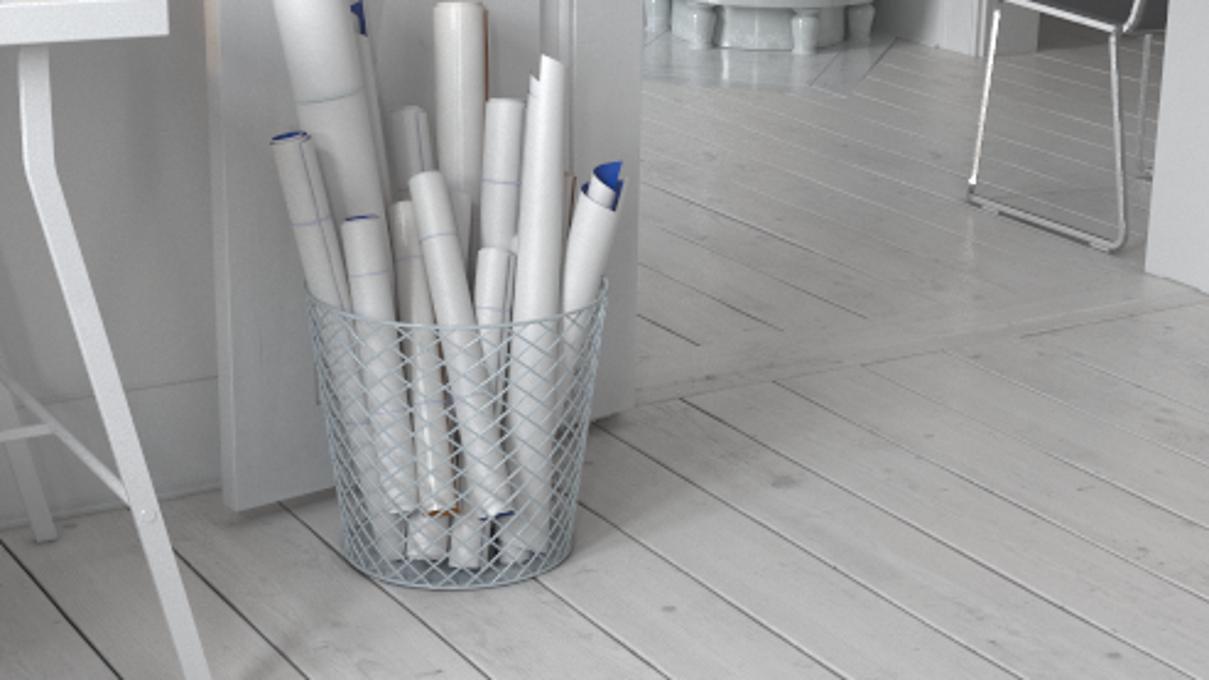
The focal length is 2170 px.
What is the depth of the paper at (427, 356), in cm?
268.8
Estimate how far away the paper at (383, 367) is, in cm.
263.9
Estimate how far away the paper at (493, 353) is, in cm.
273.6
